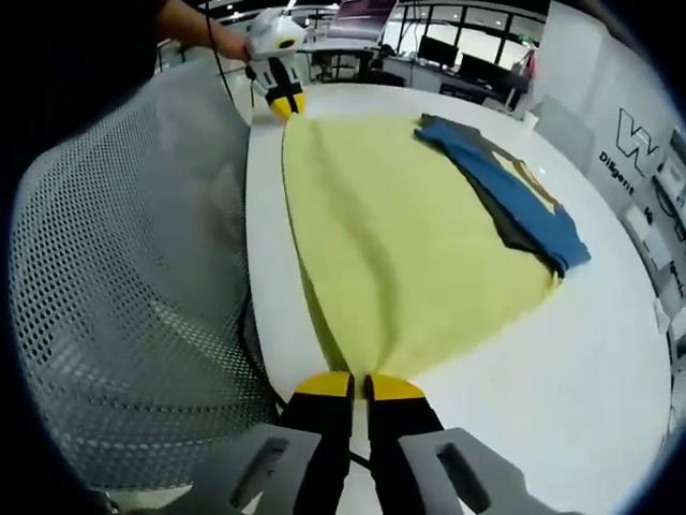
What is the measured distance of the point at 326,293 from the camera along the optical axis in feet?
0.471

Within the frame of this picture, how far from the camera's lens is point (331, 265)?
15.6 cm

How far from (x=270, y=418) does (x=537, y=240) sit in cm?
28.6

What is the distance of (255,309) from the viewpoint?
5.34 inches

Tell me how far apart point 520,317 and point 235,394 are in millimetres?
210

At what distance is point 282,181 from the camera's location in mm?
207

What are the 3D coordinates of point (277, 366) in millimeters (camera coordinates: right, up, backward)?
(-46, -57, -118)

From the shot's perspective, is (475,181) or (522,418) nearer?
(522,418)

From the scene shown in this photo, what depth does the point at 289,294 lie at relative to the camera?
0.144 m

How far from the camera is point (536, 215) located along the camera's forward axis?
0.224 m

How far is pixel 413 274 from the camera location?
0.521 ft

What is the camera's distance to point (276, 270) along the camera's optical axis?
15.2cm

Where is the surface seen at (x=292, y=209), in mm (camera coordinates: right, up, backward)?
(-55, 50, -184)

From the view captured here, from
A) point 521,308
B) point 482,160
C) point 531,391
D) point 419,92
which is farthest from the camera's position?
point 419,92

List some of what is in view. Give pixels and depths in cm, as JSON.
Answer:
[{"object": "garment", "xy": [413, 247], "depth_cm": 17.2}]

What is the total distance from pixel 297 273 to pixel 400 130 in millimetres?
287

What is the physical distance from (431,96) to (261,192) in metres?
0.670

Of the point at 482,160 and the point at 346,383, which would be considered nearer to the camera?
the point at 346,383
